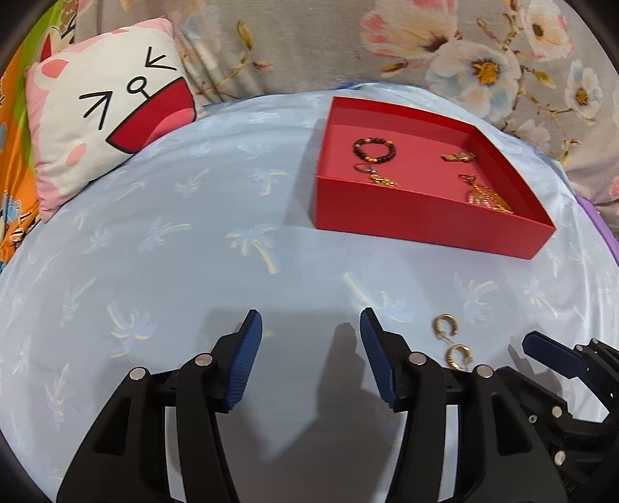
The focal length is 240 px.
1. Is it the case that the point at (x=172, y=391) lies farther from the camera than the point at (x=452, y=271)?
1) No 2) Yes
1) No
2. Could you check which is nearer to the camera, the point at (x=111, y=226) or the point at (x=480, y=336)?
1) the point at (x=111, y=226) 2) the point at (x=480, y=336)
2) the point at (x=480, y=336)
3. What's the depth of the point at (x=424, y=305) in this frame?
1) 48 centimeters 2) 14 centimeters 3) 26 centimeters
2) 14 centimeters
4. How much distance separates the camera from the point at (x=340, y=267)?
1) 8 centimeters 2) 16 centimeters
2) 16 centimeters
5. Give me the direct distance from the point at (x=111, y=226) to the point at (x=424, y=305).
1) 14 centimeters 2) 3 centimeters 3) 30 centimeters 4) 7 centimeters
3) 30 centimeters
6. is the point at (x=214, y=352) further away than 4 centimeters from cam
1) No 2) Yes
2) Yes
